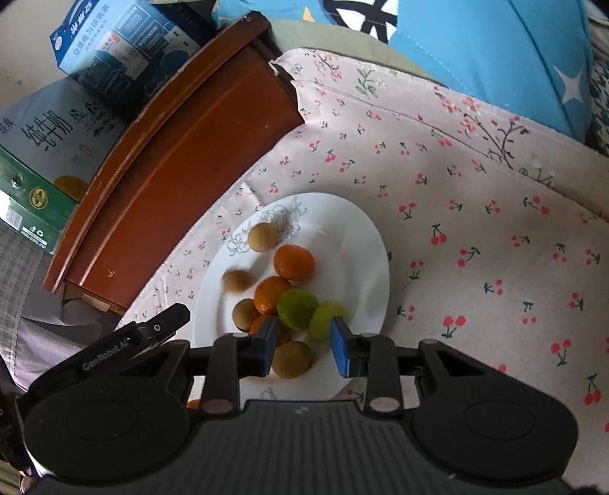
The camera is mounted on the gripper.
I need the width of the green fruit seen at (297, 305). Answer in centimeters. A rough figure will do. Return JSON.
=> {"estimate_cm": 3}
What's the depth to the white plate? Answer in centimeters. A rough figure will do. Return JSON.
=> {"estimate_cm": 23}
